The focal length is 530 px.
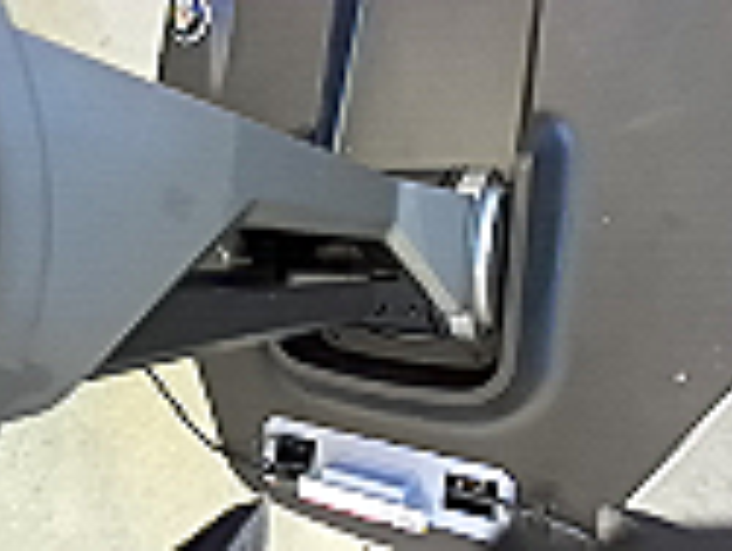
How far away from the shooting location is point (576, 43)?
0.393 meters

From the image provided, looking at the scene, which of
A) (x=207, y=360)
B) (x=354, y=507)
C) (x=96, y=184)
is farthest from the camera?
(x=207, y=360)

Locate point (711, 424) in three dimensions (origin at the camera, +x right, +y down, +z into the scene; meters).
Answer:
(0.218, 0.094, 0.335)

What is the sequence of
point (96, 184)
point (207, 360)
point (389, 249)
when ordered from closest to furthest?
point (96, 184) → point (389, 249) → point (207, 360)

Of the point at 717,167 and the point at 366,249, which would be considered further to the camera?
the point at 717,167

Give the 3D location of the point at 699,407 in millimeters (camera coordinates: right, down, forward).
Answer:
(213, 84, 338)

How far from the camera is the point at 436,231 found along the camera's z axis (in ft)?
0.969

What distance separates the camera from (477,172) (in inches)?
13.63

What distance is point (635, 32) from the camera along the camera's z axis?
1.240ft

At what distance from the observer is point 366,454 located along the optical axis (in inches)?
17.43

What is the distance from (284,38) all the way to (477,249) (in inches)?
13.03

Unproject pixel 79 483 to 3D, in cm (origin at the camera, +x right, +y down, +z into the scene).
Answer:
(-56.4, 41.0, 103.6)

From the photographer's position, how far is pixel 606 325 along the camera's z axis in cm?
36.4

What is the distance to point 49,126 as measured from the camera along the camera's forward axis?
0.354ft

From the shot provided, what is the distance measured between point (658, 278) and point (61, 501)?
1.155 metres

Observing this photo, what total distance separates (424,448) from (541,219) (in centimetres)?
19.7

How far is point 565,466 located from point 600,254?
149 mm

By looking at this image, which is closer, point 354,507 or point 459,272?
point 459,272

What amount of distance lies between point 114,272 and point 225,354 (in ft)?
1.341

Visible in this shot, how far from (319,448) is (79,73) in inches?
15.89

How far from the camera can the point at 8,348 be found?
10.6cm

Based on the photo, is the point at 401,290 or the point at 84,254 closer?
the point at 84,254

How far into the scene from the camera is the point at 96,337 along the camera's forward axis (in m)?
0.122
